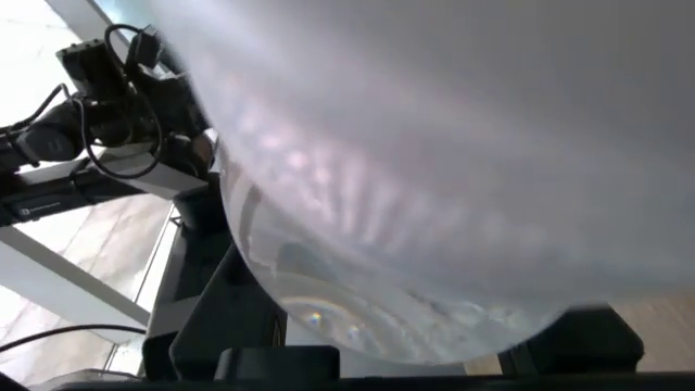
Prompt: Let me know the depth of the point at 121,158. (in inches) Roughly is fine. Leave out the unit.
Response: 18

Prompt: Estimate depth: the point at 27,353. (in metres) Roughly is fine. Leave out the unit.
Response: 1.54

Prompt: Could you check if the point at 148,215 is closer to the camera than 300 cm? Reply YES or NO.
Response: YES

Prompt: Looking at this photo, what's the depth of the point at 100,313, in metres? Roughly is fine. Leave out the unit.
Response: 1.45

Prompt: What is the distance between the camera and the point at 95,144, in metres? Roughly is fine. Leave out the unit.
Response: 0.45

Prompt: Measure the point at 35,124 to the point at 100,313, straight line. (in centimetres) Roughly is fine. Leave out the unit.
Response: 133

